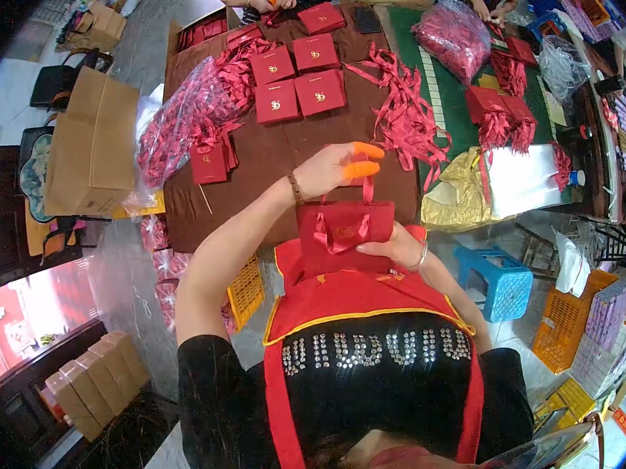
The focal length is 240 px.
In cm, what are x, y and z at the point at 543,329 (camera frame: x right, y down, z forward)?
(187.9, 78.4, 115.1)

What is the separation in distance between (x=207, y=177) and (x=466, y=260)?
133.2 centimetres

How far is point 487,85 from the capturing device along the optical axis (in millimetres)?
634

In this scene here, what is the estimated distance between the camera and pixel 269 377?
189 mm

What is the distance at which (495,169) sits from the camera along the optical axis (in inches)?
26.98

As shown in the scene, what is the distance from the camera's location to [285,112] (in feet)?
2.43

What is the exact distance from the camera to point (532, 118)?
552 millimetres

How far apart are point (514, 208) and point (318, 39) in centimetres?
99.3

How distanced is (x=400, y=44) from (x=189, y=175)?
974mm

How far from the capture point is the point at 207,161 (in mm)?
787

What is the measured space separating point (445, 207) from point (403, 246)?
535 mm

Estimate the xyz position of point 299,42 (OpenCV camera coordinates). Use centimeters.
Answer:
(-6.3, -71.6, 68.3)

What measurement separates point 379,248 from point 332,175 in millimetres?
132

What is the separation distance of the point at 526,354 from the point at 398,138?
7.238 ft

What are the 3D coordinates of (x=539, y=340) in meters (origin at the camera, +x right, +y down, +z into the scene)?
(1.943, 0.926, 1.217)

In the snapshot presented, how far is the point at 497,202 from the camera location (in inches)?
27.96

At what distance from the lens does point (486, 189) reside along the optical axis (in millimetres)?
710

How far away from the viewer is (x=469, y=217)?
75.1 centimetres
